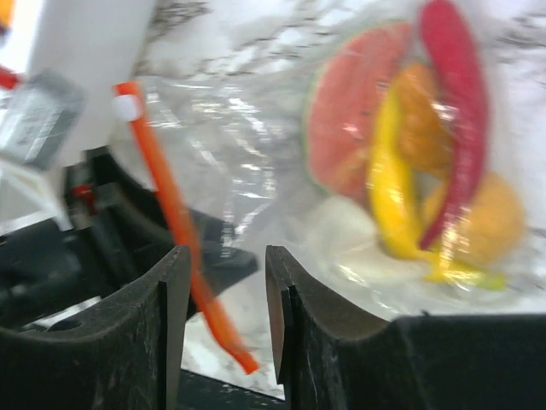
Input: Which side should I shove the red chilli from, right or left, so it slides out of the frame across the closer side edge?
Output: Left.
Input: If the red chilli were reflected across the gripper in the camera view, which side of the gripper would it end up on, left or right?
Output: Left.
